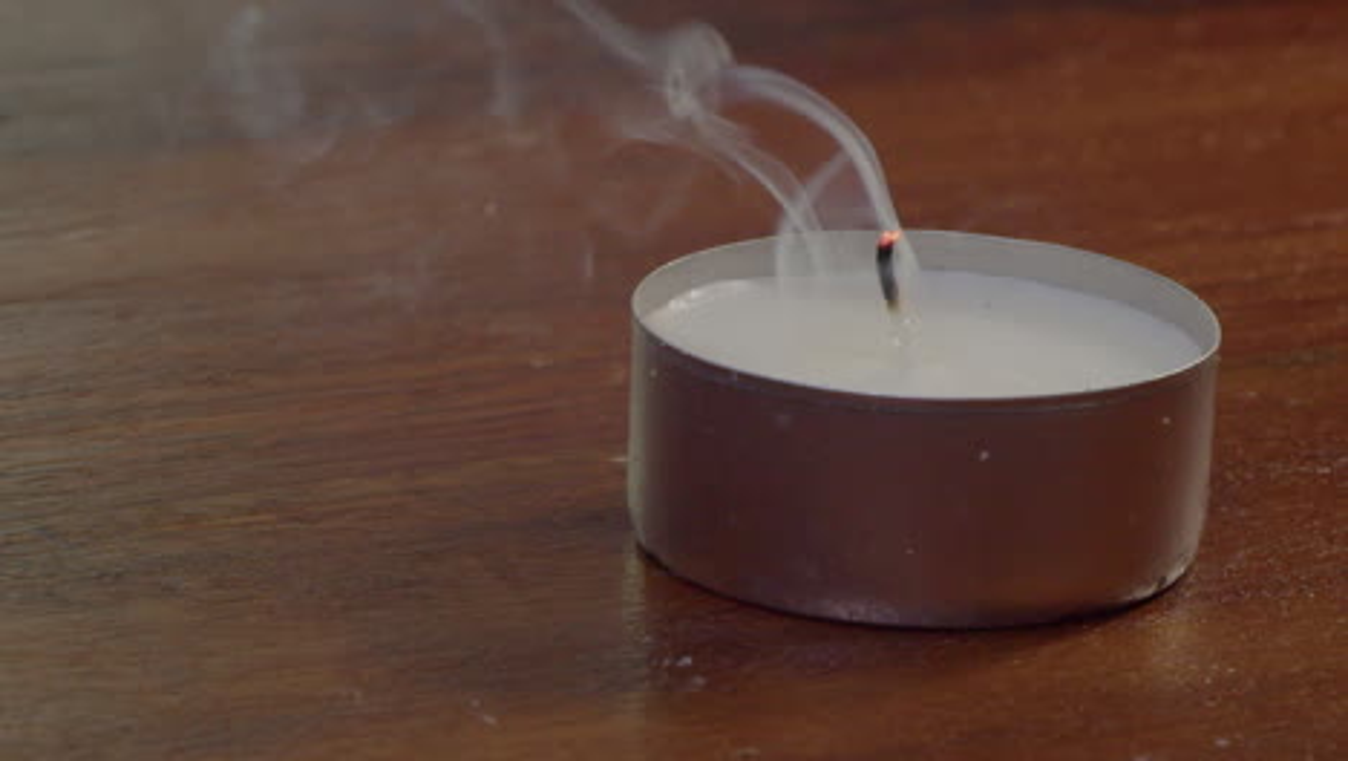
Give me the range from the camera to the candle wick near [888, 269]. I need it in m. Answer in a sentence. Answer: Relative to the camera, the candle wick near [888, 269] sits at a depth of 0.243 m.
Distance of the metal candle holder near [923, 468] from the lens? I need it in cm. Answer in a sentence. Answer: Looking through the camera, the metal candle holder near [923, 468] is about 22.2 cm away.
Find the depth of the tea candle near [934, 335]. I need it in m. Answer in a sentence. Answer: Looking through the camera, the tea candle near [934, 335] is about 0.245 m away.
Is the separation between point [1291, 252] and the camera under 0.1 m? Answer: nope
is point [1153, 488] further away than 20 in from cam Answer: nope
